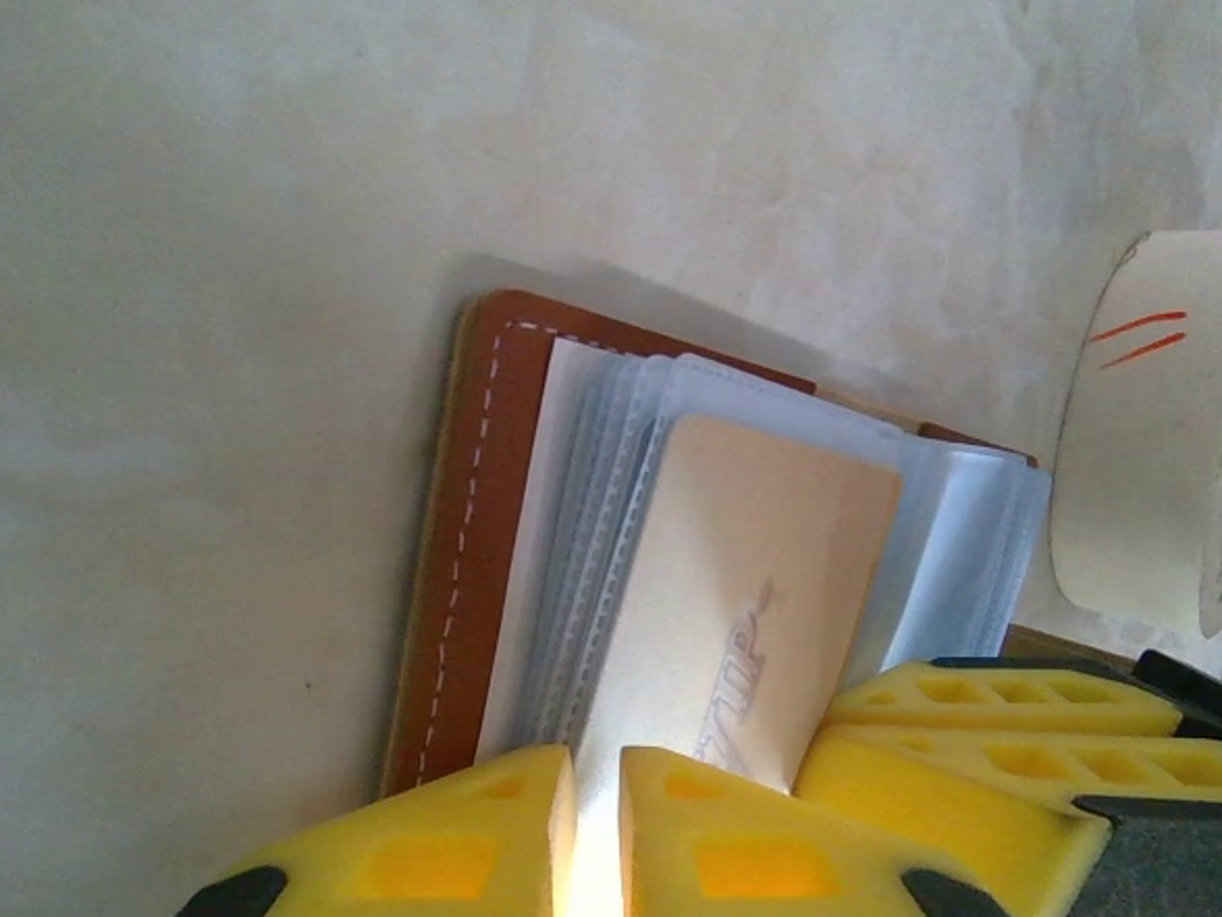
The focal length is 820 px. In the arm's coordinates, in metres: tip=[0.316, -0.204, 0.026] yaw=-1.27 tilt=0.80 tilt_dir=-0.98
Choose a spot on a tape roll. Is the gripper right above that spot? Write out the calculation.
Tape roll: pixel (1146, 520)
Spot straight below the gripper: (591, 785)
Gap right in the image ≈ 0.185 m
Gap up in the image ≈ -0.002 m
Image right, in the arm's axes = (cos(yaw), sin(yaw)) = (cos(-1.27), sin(-1.27)) = (0.296, -0.955)
Image up, in the arm's axes = (-sin(yaw), cos(yaw)) = (0.955, 0.296)
Move = gap right * image right + gap up * image up = 0.185 * (0.296, -0.955) + (-0.002) * (0.955, 0.296) = (0.053, -0.177) m
New position = tip + move = (0.316, -0.204) + (0.053, -0.177) = (0.369, -0.381) m
Length of the move = sqrt(0.053^2 + (-0.177)^2) = 0.185 m
Lined up (within 0.02 m)? 0.185 >= 0.02, so no
